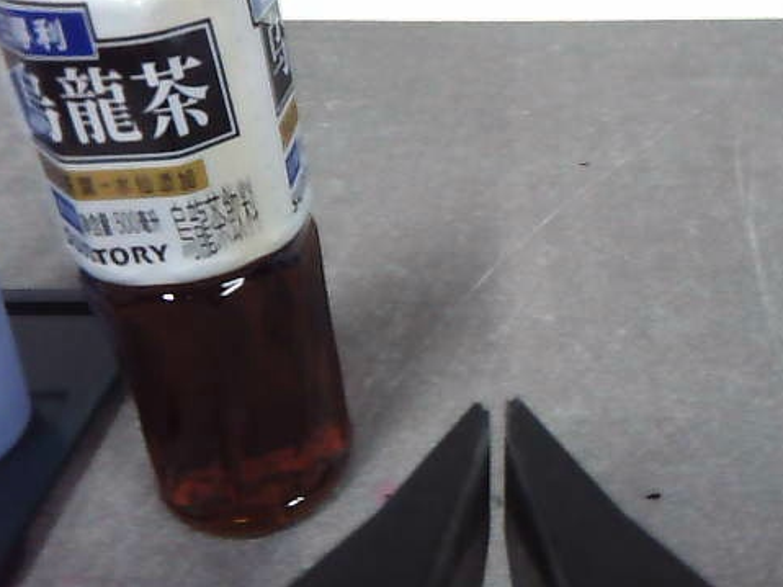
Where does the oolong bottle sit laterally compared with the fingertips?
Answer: 7.3 cm to the left.
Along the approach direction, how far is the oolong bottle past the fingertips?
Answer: 6.0 cm.
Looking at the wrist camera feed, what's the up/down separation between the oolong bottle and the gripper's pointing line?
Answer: 2.4 cm up.
